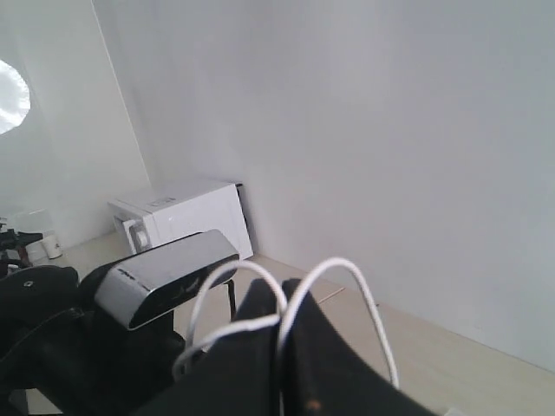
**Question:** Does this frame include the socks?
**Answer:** No.

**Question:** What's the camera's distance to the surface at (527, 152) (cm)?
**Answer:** 58.7 centimetres.

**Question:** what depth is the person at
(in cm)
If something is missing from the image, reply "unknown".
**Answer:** unknown

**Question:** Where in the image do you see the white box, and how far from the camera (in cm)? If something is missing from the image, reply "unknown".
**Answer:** (183, 217), 121.6 centimetres

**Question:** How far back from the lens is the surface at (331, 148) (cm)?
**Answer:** 91.7 centimetres.

